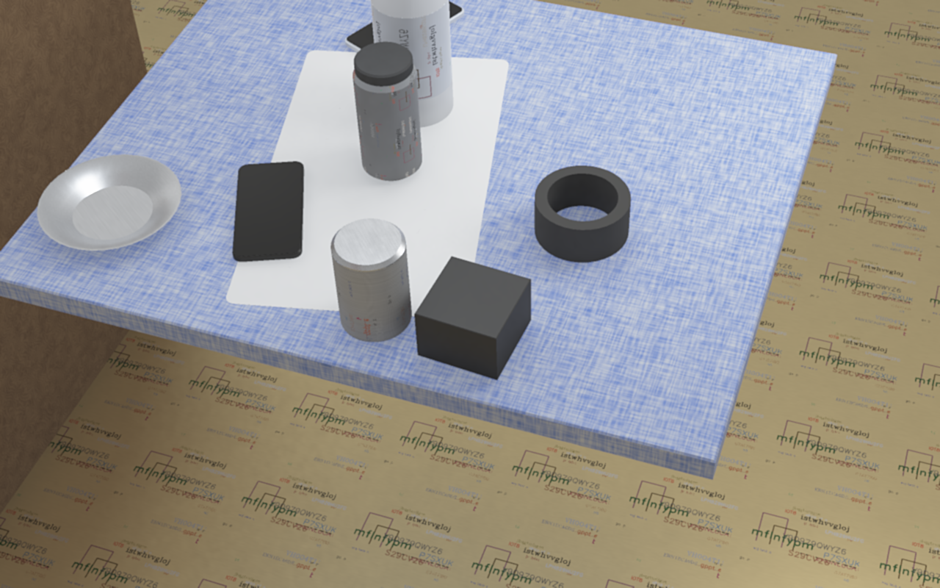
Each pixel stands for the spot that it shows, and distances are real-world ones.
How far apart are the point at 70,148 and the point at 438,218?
2.418ft

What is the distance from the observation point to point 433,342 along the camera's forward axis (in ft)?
4.702

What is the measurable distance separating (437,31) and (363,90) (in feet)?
0.428

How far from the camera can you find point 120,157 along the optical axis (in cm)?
165.8

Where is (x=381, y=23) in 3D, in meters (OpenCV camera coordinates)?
(-0.099, -0.302, 1.619)

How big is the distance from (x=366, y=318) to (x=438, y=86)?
1.184ft

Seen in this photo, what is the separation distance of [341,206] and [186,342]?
0.778 feet

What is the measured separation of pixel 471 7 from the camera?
1.878m

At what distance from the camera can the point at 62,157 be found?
207.0 cm

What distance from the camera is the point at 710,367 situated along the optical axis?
1.437 metres

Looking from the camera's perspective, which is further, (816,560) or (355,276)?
(816,560)

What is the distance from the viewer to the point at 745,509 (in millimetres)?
2093

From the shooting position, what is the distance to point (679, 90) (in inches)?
68.74

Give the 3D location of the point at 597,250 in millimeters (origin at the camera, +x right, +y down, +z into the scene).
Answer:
(135, -46, 1534)

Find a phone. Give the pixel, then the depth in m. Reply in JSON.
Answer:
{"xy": [269, 212], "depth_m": 1.603}

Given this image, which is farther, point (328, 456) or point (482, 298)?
point (328, 456)

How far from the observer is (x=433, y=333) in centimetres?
142.3

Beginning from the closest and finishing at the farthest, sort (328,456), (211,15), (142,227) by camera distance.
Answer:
1. (142,227)
2. (211,15)
3. (328,456)

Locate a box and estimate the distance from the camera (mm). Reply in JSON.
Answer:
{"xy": [473, 317], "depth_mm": 1408}
